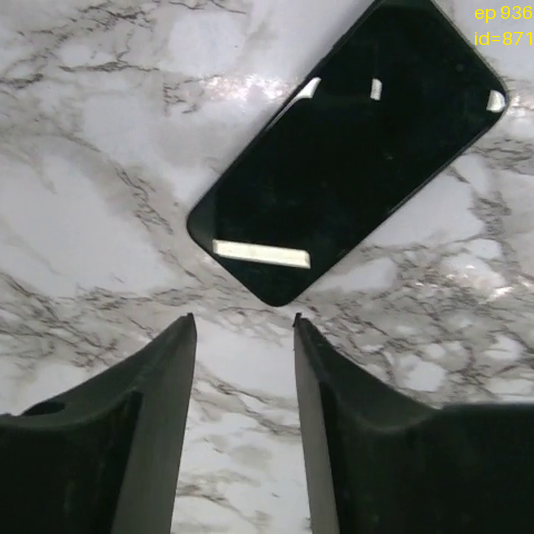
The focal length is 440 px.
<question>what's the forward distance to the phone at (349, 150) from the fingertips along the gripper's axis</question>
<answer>About 8.5 centimeters.</answer>
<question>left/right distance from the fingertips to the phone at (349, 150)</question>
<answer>4.5 centimeters right.</answer>
